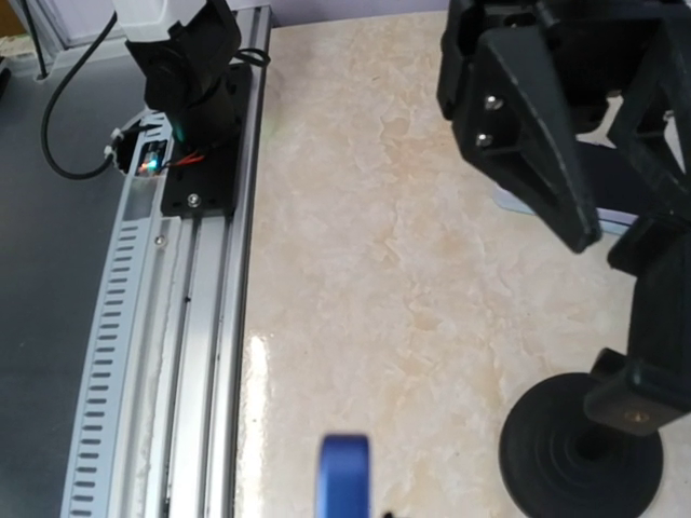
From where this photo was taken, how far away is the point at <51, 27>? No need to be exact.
635 millimeters.
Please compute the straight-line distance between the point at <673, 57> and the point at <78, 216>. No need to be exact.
504 millimeters.
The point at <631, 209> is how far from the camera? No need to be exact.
408 millimeters.
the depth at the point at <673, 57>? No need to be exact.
180 millimeters.
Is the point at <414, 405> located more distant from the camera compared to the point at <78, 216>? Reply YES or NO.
NO.
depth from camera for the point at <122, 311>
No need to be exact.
447 millimeters.
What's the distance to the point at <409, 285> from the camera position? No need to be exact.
428 millimeters.
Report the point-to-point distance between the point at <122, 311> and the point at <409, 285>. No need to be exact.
241 millimeters.
